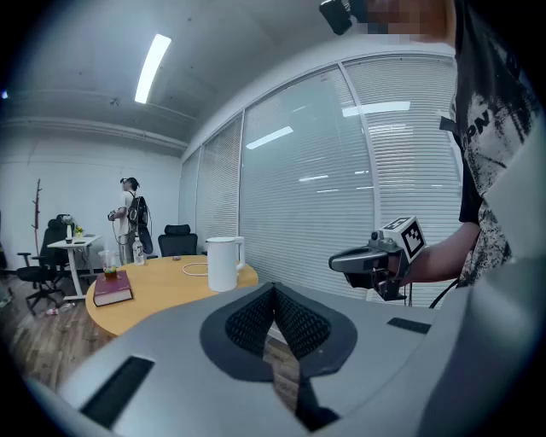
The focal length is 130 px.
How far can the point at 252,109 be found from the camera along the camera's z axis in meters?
1.196

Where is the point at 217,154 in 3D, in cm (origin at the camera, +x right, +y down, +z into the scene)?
(-75.7, -87.5, 156.9)

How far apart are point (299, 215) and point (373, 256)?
689mm

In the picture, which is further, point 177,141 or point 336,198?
point 177,141

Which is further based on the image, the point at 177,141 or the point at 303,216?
the point at 177,141

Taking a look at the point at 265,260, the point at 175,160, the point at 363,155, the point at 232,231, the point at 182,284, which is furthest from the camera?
the point at 175,160

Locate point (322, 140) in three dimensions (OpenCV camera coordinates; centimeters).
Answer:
(34.0, -53.6, 76.5)

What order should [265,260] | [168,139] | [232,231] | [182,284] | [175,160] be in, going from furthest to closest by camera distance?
[175,160] > [168,139] > [232,231] > [265,260] > [182,284]

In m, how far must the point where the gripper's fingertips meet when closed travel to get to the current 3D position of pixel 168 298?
0.616

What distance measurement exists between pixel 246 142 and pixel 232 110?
2.446ft

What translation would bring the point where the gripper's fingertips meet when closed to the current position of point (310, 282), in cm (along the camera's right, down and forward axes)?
(24.8, 38.0, 70.7)

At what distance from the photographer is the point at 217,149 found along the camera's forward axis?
1.564 meters

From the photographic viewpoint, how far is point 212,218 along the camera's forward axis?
1556mm

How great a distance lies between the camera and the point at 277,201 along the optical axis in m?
0.979

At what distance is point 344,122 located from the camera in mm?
671

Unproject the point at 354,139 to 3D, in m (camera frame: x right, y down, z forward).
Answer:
(0.505, -0.494, 0.646)

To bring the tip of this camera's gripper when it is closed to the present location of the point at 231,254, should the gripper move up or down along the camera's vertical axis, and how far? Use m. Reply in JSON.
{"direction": "down", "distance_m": 0.113}

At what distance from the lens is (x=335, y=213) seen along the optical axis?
733 mm

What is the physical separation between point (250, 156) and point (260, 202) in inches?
19.22

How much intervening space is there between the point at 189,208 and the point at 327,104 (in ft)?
7.932

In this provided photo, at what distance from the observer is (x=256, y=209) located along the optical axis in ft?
3.629

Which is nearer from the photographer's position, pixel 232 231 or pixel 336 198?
pixel 336 198

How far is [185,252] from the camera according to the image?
1489mm

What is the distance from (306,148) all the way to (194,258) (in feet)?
4.201

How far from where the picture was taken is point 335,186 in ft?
2.398

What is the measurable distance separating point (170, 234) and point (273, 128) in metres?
1.784

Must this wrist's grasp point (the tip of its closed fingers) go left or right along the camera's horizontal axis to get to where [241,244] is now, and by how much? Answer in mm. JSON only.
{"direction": "left", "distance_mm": 178}
